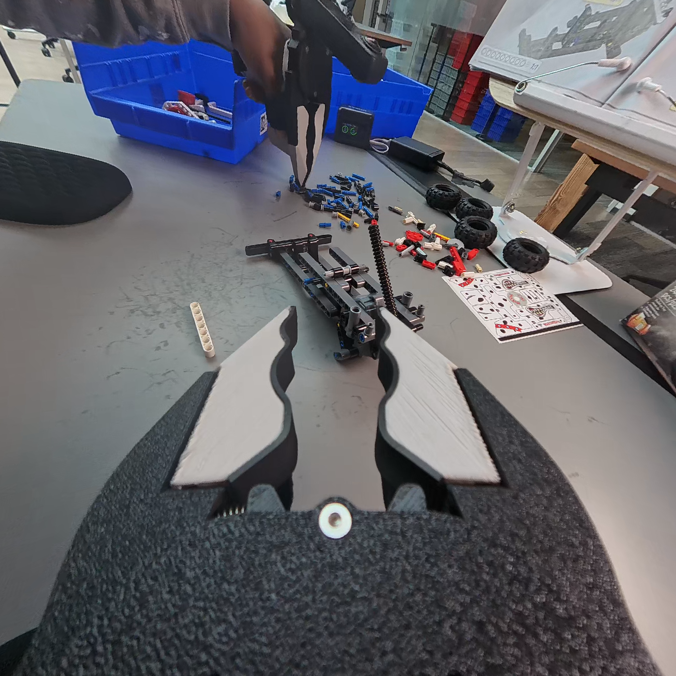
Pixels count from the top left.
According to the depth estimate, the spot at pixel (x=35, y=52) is 106.2 inches from the camera.
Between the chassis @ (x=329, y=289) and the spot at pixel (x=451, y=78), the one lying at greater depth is the spot at pixel (x=451, y=78).
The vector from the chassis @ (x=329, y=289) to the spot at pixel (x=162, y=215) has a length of 9.4 inches.
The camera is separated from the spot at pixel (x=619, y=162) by 47.3 inches.
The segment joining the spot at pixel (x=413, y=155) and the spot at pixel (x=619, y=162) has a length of 49.7 inches.
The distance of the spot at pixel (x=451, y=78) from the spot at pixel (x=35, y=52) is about 193.8 inches.
